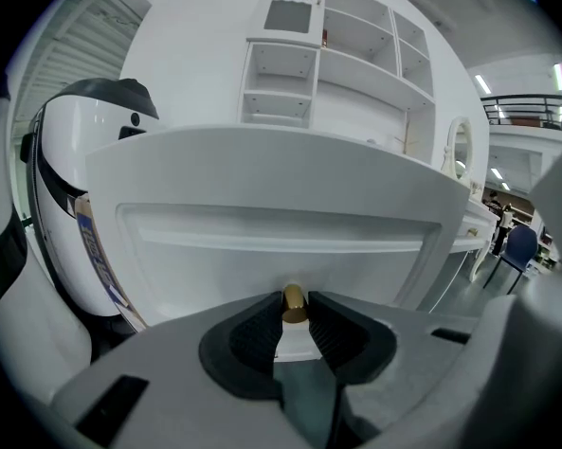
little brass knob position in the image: (294, 301)
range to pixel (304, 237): 115 mm.
